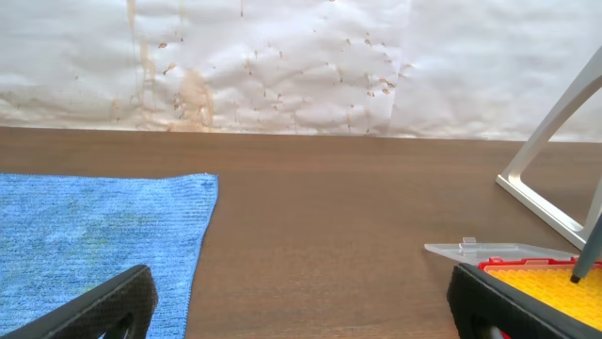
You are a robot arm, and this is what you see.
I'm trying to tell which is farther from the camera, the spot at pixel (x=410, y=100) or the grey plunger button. The camera can't see the grey plunger button from here.
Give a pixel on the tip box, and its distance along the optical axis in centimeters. (x=540, y=283), 27.7 cm
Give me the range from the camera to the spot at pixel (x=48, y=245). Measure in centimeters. 32.0 cm
